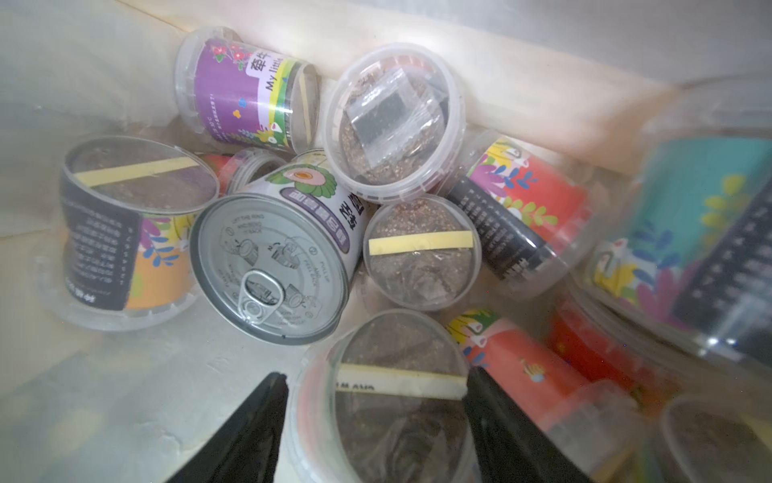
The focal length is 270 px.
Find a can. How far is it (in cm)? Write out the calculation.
Position in the image: (277, 238)
Endpoints: (210, 302), (368, 214)
Apparent span = sqrt((368 - 210)^2 + (302 - 214)^2) = 181 px
Actual span ≈ 9.3 cm
Distance = focal length * actual span / apparent span = 270 * 9.3 / 181 = 13.9 cm
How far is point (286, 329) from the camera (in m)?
0.14
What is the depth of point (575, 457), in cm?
9.1
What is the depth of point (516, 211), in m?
0.13
